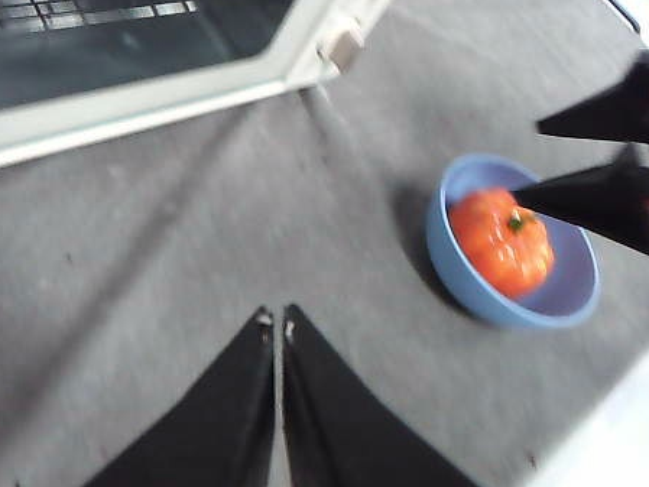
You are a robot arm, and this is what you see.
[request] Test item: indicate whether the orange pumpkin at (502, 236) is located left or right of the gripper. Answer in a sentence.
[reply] The orange pumpkin at (502, 236) is positioned to the gripper's right.
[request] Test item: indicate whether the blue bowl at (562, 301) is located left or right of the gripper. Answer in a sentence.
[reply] The blue bowl at (562, 301) is positioned to the gripper's right.
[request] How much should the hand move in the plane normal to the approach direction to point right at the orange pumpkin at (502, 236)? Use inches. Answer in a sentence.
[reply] It's 6.2 inches to the right and 5.4 inches down in the gripper's frame.
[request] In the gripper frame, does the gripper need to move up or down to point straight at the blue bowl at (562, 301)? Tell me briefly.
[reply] Move the gripper down.
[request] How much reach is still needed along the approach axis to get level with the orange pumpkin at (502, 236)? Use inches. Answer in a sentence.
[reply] In the pointing direction, the distance still to close between the jaws and the orange pumpkin at (502, 236) is 12.0 inches.
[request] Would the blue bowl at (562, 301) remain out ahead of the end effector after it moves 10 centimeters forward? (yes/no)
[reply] Yes.
